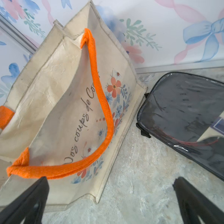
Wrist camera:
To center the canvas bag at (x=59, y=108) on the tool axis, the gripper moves 2.9 inches to the left and 0.7 inches up.
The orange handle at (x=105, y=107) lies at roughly 8.8 inches from the camera.
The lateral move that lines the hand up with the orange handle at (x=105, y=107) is 0.7 inches to the left.
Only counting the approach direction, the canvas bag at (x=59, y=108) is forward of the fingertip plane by 3.4 inches.
